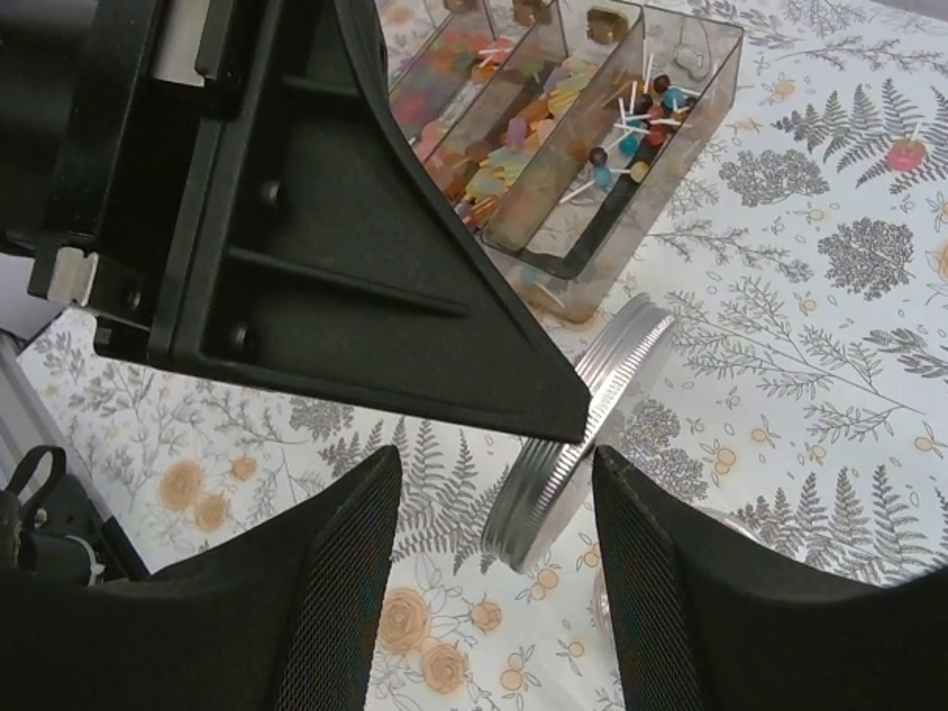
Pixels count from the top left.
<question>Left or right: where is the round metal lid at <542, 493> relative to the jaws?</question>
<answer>right</answer>
